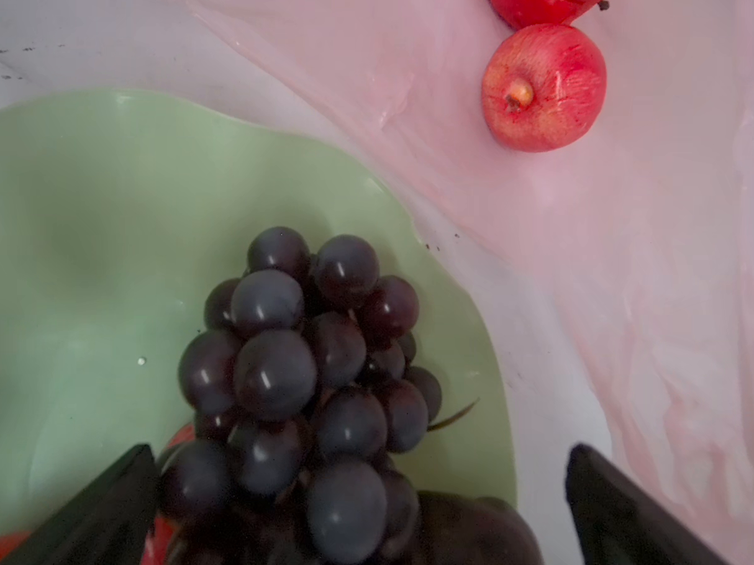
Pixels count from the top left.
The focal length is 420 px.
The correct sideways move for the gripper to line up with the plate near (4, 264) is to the left.
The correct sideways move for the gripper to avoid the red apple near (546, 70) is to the left.
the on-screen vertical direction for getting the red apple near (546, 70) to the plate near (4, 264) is down
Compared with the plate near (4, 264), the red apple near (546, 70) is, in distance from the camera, farther.
